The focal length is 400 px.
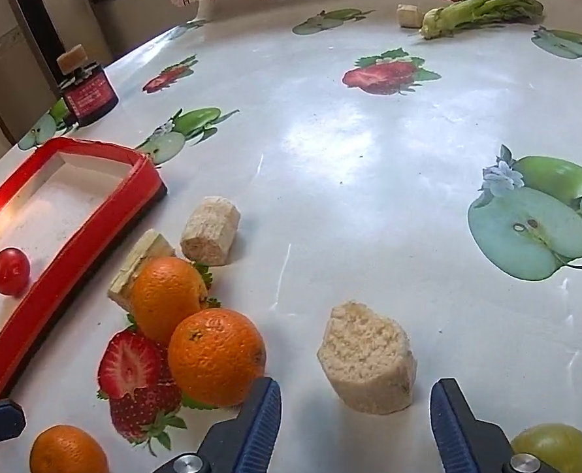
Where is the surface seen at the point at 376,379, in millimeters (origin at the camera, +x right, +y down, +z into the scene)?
(24, 40, 106)

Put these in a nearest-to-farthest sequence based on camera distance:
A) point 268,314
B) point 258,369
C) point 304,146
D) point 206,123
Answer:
point 258,369
point 268,314
point 304,146
point 206,123

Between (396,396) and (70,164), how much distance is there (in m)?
0.362

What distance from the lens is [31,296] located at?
182 mm

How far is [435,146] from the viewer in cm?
21.4

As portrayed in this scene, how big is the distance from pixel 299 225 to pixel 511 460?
0.148 meters

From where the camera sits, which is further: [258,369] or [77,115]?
[77,115]

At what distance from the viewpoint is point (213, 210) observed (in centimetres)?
18.8

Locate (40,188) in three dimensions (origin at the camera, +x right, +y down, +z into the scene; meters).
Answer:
(-0.248, -0.053, 0.338)

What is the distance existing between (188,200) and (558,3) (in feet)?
1.501

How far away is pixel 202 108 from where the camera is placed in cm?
33.0

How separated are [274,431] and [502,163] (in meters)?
0.174

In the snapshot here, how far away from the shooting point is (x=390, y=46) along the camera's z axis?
1.094 ft

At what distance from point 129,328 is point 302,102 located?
19.5 centimetres

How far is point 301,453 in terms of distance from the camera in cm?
12.3

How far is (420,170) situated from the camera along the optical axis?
0.202 metres

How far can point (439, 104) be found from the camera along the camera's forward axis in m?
0.242

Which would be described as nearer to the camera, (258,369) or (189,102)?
(258,369)

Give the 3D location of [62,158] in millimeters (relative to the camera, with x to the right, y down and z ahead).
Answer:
(-230, -83, 351)

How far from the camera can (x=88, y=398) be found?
16.2 centimetres

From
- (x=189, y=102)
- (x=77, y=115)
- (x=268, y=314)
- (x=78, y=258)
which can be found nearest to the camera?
(x=268, y=314)

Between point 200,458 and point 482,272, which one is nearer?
point 200,458

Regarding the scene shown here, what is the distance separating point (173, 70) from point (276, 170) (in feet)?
0.991
